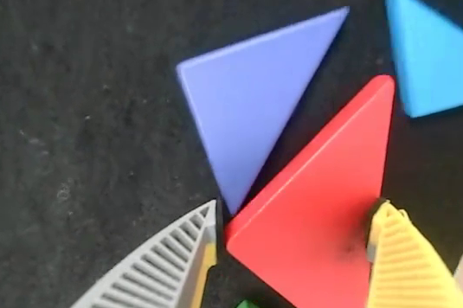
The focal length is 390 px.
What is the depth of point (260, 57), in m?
0.109
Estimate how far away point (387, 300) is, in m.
0.088
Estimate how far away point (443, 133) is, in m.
0.120
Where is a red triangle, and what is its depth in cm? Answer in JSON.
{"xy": [298, 235], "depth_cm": 12.1}
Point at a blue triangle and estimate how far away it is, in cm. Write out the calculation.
Location: (244, 88)
Endpoints: (195, 57), (292, 111)
Span in pixels = √((292 − 195)² + (111 − 57)²) = 111 px
True span ≈ 3.1 cm
Distance = focal length × true span ÷ span in pixels = 390 × 3.1 ÷ 111 = 10.9 cm
